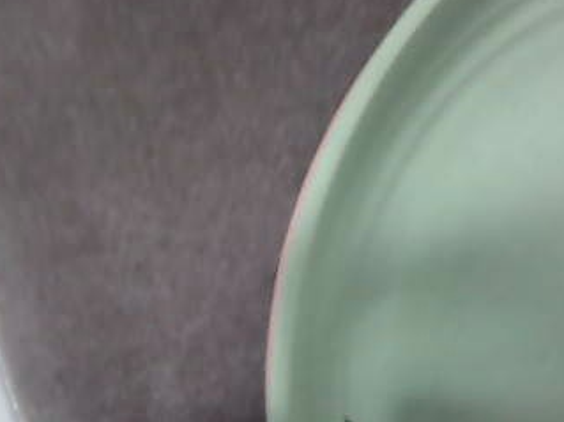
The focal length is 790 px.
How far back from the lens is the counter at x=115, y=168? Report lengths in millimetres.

Roughly 174 millimetres from the viewpoint.

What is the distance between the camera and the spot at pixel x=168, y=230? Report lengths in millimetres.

It's roughly 175 millimetres from the lens.

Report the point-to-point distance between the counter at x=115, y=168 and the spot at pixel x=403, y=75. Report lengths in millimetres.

Looks like 65 millimetres.

